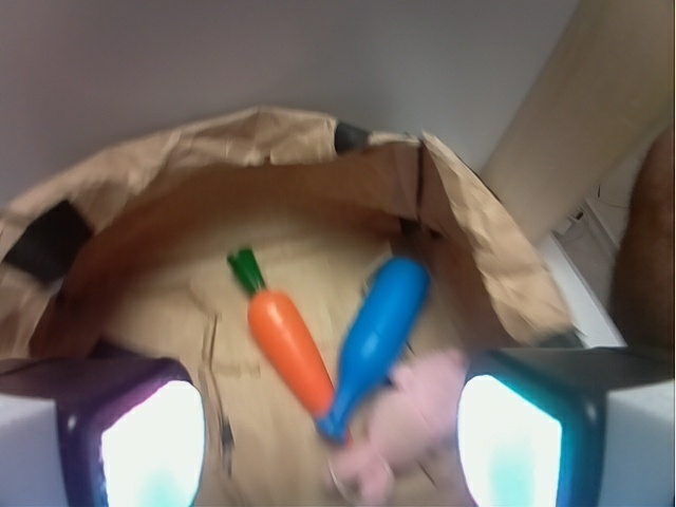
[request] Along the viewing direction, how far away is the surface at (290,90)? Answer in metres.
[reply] 0.191
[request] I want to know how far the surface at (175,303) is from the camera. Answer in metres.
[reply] 0.227
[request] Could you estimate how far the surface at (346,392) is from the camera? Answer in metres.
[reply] 0.195
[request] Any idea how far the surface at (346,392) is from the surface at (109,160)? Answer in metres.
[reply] 0.170
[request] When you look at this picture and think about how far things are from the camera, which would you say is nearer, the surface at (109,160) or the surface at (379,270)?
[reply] surface at (109,160)
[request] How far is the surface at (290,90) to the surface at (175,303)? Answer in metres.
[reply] 0.150
